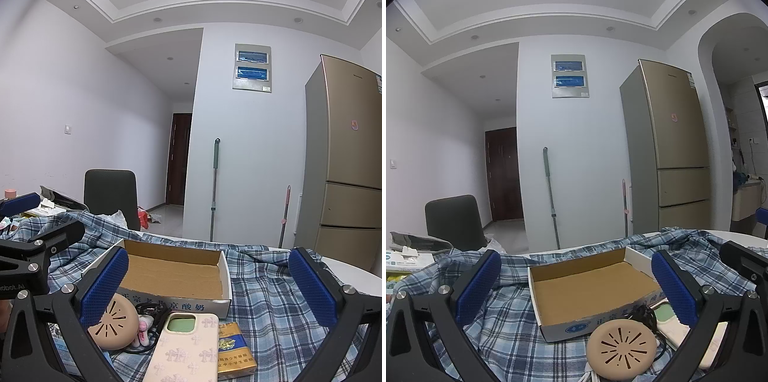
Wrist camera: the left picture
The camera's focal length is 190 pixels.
I wonder if the spot at pixel (184, 186) is further away from the camera than the pink phone case near (186, 354).
1: Yes 2: No
=> 1
Give the depth of the small pink plush charm near (145, 329) relative to the camera.
1: 1.26 m 2: 0.19 m 3: 0.35 m 4: 0.67 m
=> 2
the depth at the spot at pixel (162, 90)?
1: 24.31 m 2: 12.74 m 3: 6.68 m 4: 3.50 m
=> 4
Could you estimate how far the yellow cigarette pack near (234, 351) is from the camera?
1: 0.24 m 2: 0.16 m
=> 2
